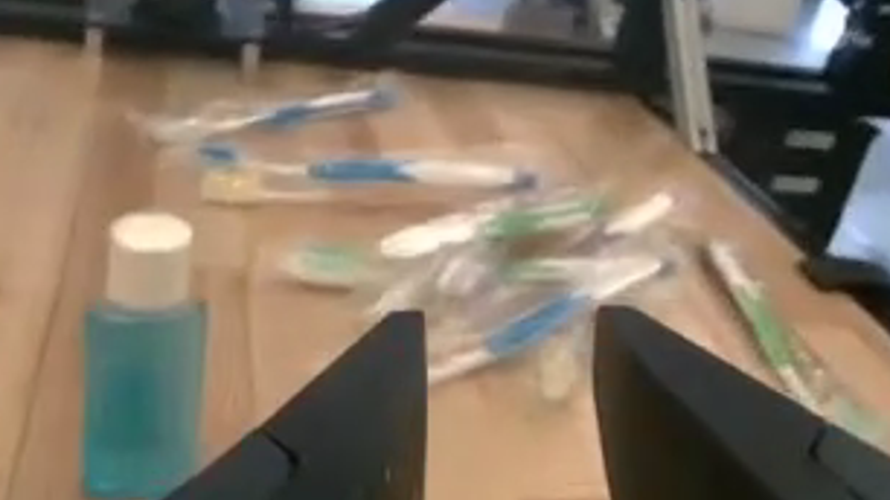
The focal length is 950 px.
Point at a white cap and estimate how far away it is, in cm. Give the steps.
Pixel: (152, 239)
Endpoints: (148, 213), (148, 309)
Span in the image = 309 − 213 = 96 px
Physical span ≈ 2.7 cm
Distance = focal length × physical span ÷ span in the image = 950 × 2.7 ÷ 96 = 26.7 cm
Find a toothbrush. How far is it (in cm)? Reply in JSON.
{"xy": [353, 170], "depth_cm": 50.9}
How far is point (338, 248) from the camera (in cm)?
45.5
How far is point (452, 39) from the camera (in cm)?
74.8
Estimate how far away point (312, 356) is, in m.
0.38
